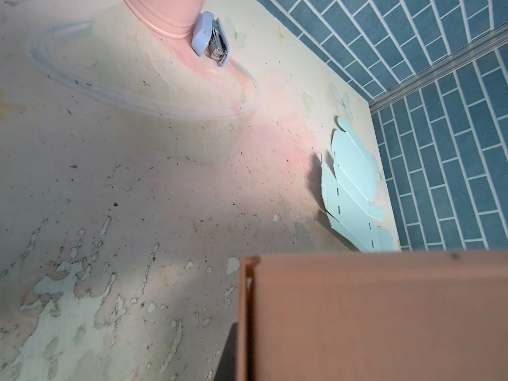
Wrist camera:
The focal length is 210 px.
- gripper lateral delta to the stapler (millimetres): 44 to the left
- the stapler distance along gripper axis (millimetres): 274
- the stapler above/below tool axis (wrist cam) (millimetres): 150 up
